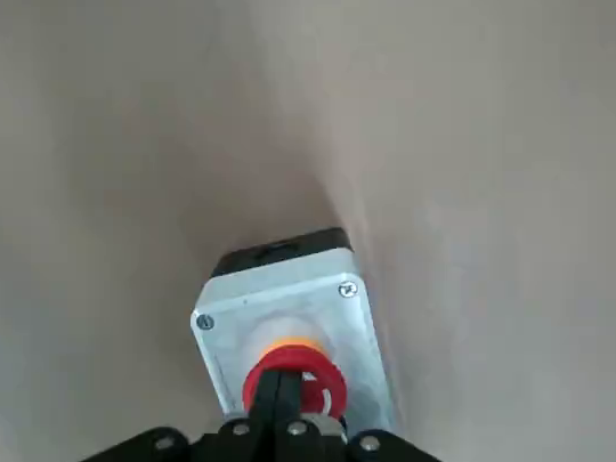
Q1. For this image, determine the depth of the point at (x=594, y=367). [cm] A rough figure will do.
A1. 26 cm

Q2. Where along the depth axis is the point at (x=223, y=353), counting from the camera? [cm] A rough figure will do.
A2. 18 cm

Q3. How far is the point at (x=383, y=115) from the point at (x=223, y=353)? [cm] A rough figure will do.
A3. 13 cm

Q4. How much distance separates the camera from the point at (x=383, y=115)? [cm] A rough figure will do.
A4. 22 cm

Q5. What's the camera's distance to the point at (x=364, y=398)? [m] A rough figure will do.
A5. 0.18 m

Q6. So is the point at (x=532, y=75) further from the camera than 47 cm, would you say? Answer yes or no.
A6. No

